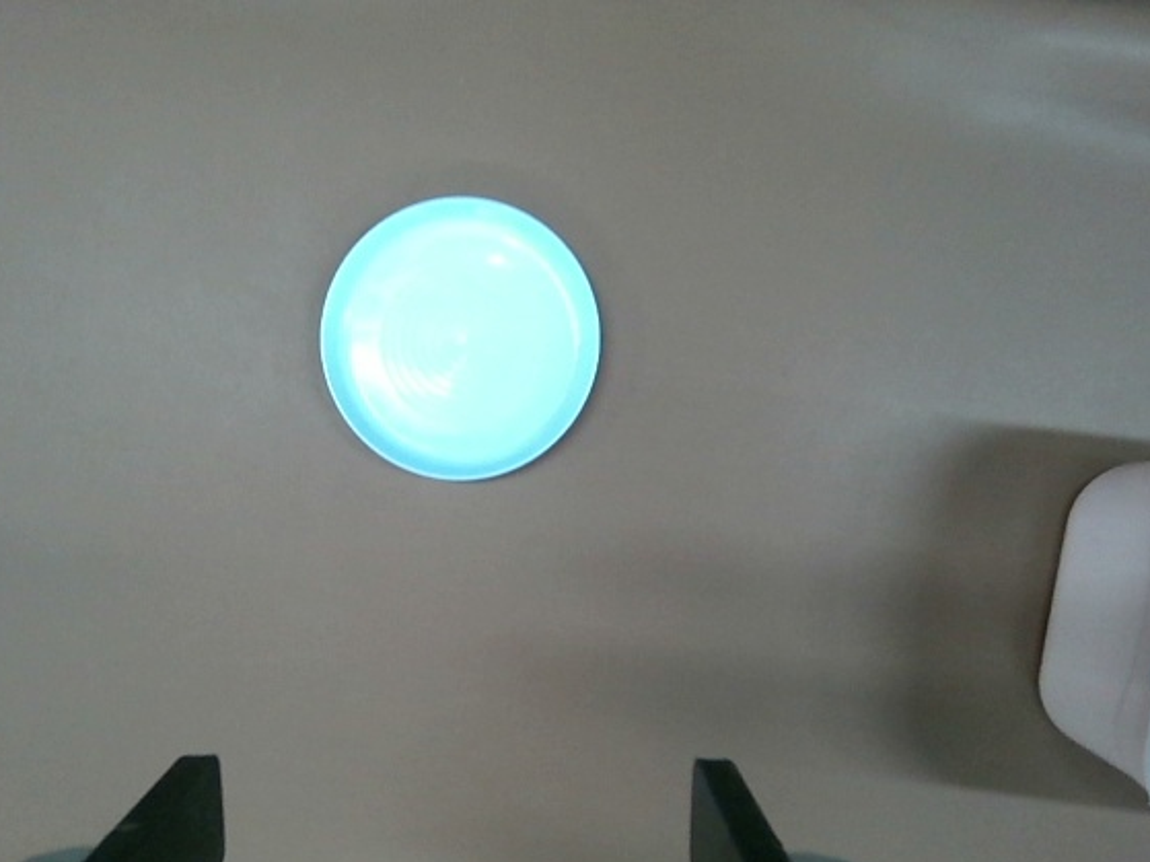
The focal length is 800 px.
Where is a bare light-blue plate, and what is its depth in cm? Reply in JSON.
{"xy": [461, 338], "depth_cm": 54.1}
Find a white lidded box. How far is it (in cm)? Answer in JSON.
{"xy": [1109, 620], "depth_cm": 47.8}
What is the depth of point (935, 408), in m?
0.54
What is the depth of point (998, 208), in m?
0.53
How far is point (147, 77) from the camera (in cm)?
53.7
